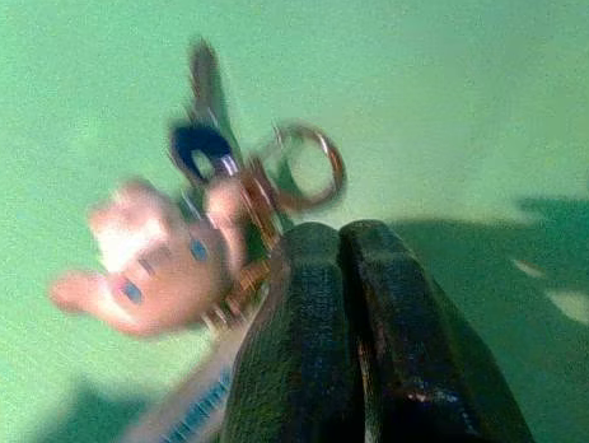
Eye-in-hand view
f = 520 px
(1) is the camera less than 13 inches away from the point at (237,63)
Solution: Yes.
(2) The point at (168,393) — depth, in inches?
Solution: 5.0
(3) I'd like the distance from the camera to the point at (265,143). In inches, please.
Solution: 5.3
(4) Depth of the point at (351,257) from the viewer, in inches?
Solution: 3.4
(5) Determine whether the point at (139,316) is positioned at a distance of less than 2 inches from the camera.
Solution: No.
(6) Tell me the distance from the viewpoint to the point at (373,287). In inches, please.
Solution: 2.9
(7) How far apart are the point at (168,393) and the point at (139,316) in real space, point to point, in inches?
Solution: 0.8
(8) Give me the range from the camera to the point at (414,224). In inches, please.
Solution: 4.9
